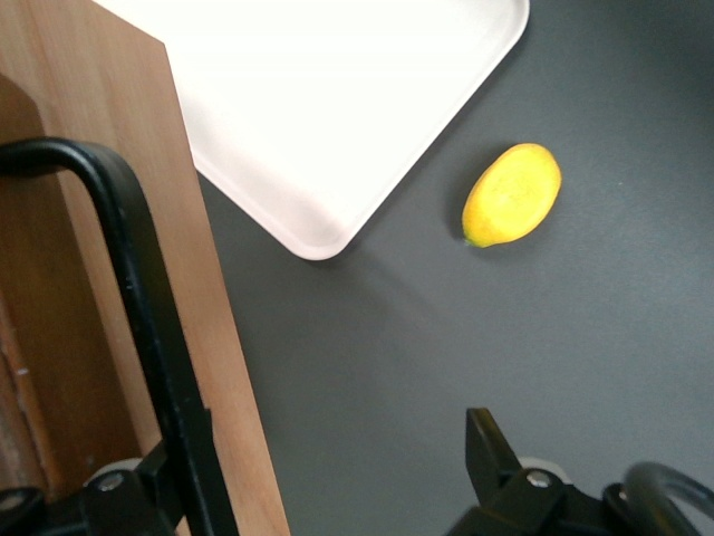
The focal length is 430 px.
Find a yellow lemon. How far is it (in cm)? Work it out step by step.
Pixel: (514, 194)
Edge pixels: (468, 241), (552, 156)
Span in pixels = √((552 − 468)² + (241 − 156)²) = 120 px
True span ≈ 8.5 cm
Distance = focal length × true span / span in pixels = 430 × 8.5 / 120 = 30.5 cm
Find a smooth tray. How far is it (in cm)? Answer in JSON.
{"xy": [314, 101], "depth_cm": 35.6}
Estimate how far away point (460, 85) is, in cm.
33.8
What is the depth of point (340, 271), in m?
0.382
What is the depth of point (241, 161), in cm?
37.3
